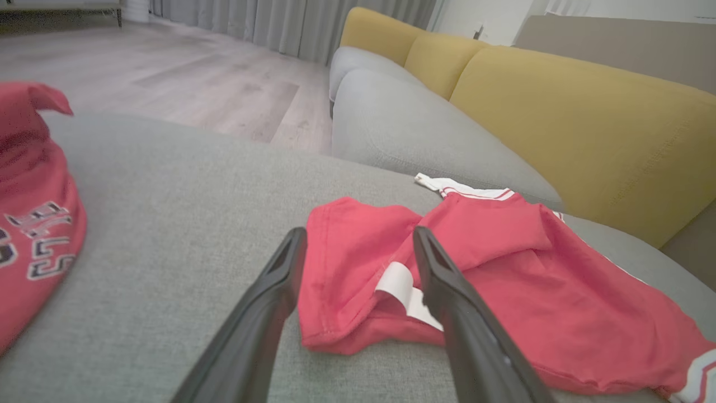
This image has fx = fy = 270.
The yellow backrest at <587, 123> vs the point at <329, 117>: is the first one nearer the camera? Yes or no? yes
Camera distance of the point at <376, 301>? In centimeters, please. Its depth is about 16.5 centimeters.
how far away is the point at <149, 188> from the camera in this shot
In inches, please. Close to 8.5 inches.
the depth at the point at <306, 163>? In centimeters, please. About 33.7 centimeters.
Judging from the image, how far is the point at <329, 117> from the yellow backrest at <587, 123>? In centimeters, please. They're about 132.0 centimeters apart.
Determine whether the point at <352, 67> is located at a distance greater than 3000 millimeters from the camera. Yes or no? no
